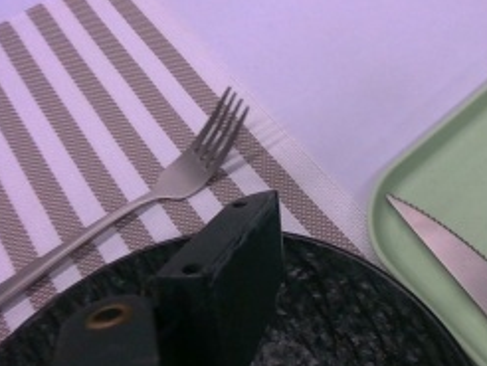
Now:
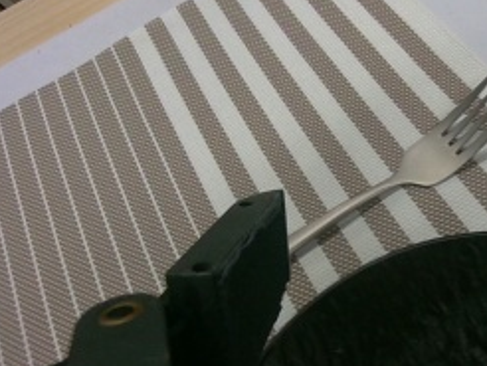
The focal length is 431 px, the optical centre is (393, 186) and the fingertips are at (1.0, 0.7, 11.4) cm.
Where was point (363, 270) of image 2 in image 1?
[96, 274]
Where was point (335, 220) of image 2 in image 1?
[90, 238]
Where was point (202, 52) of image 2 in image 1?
out of view
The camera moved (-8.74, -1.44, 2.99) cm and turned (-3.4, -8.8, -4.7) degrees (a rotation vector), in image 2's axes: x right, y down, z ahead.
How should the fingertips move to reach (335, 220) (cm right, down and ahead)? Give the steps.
Same point in image 1: (90, 238)
Lens distortion: small
With the camera's turn undone = (90, 238) rotated by (3.4, 8.8, 4.7) degrees = (179, 189)
Shift in x = 179 - 335 = -156 px
Pixels from centre = 179 - 393 = -214 px
Depth = (focal length · move right - pixels from centre · move ahead) / shift = (431 · (-8.74) - (-214) · 2.99) / (-156) = (-3766.94 - (-639.86)) / (-156) = -3127.08 / (-156) = 20.0 cm
Right of the camera = (x - centre x) · depth / focal length = (335 - 393) · 20.0 / 431 = -2.7 cm
Down from the camera = (y - centre y) · depth / focal length = (220 - 186) · 20.0 / 431 = 1.6 cm
From the fingertips = (right, down, depth) - fingertips = (-2.7, 1.6, 20.0) - (1.0, 0.7, 11.4) = (-3.7, 0.9, 8.6) cm
Between the fingers? no
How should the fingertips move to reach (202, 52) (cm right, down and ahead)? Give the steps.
Same point in image 1: out of view, so can't triangulate
Depth by eye ≈ 25.4 cm
Right of the camera = (x - centre x) · depth / focal length = (202 - 393) · 25.4 / 431 = -11.3 cm
Down from the camera = (y - centre y) · depth / focal length = (52 - 186) · 25.4 / 431 = -7.9 cm
From the fingertips = (right, down, depth) - fingertips = (-11.3, -7.9, 25.4) - (1.0, 0.7, 11.4) = (-12.3, -8.6, 14.0) cm
Between the fingers? no
